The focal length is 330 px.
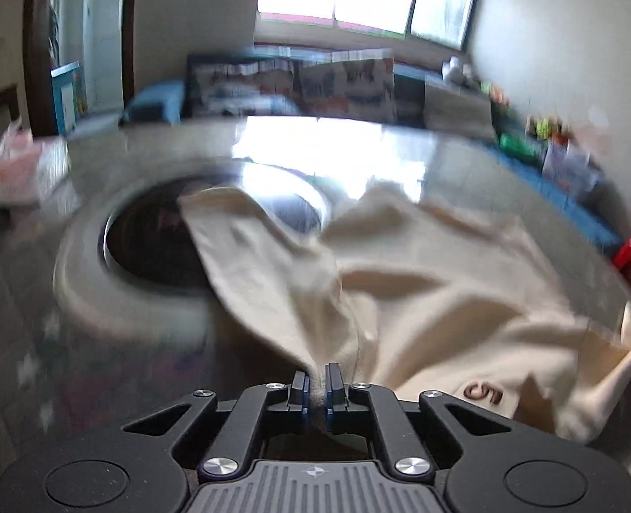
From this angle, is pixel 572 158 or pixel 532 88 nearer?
pixel 572 158

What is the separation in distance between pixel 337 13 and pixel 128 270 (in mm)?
2989

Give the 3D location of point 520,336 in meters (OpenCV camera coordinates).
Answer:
(0.139, 0.051, 0.187)

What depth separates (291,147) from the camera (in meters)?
0.50

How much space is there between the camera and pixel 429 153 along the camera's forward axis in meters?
0.58

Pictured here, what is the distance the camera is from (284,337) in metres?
0.18

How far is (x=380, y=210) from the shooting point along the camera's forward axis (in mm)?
315

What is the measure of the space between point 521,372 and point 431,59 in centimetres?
322.7

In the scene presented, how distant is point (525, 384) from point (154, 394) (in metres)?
0.22

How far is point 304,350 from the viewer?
0.17 metres

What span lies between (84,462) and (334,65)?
2.11 m

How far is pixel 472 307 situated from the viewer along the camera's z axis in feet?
0.68

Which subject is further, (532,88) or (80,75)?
(80,75)

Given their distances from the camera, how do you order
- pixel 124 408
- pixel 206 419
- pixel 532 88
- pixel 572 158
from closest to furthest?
pixel 206 419 < pixel 124 408 < pixel 572 158 < pixel 532 88

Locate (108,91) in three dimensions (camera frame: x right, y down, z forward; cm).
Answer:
(-260.4, -218.8, 319.7)

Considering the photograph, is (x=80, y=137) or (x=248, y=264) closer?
(x=248, y=264)

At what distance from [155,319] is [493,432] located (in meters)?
0.22

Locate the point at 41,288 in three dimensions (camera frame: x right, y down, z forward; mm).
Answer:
(-245, 20, 217)

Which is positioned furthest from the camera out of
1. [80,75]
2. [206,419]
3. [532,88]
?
[80,75]

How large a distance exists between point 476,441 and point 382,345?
0.441ft

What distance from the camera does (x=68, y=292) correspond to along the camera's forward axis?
0.722ft

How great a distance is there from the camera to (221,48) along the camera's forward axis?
1.72 metres

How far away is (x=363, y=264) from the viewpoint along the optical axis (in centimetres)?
24.6
